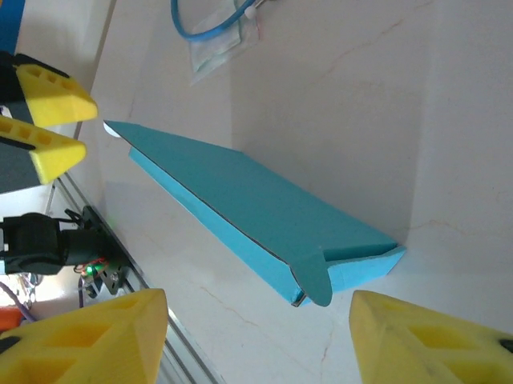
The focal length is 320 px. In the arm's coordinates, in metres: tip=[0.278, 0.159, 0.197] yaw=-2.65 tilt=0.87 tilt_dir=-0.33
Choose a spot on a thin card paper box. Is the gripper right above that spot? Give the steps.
Thin card paper box: pixel (313, 251)
Where the gripper would land: (412, 262)
Offset right in the picture ≈ -0.016 m
Offset up in the picture ≈ 0.012 m
Picture right, in the arm's axes = (cos(yaw), sin(yaw)) = (cos(-2.65), sin(-2.65)) = (-0.882, -0.472)
Picture up, in the arm's axes = (-sin(yaw), cos(yaw)) = (0.472, -0.882)
Move = offset right × picture right + offset up × picture up = -0.016 × (-0.882, -0.472) + 0.012 × (0.472, -0.882) = (0.020, -0.003) m
Goal = tip + move = (0.278, 0.159) + (0.020, -0.003) = (0.298, 0.156) m
Length of the move = √(0.020² + (-0.003)²) = 0.02022 m
Lined up (within 0.02 m)? 0.02022 ≥ 0.02, so no
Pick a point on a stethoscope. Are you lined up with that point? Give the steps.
Stethoscope: pixel (211, 34)
Where the gripper would land: (412, 262)
Offset right in the picture ≈ -0.219 m
Offset up in the picture ≈ 0.271 m
Picture right, in the arm's axes = (cos(yaw), sin(yaw)) = (cos(-2.65), sin(-2.65)) = (-0.882, -0.472)
Picture up, in the arm's axes = (-sin(yaw), cos(yaw)) = (0.472, -0.882)
Move = offset right × picture right + offset up × picture up = -0.219 × (-0.882, -0.472) + 0.271 × (0.472, -0.882) = (0.321, -0.136) m
Goal = tip + move = (0.278, 0.159) + (0.321, -0.136) = (0.599, 0.023) m
Length of the move = √(0.321² + (-0.136)²) = 0.349 m
Lined up (within 0.02 m)? 0.349 ≥ 0.02, so no
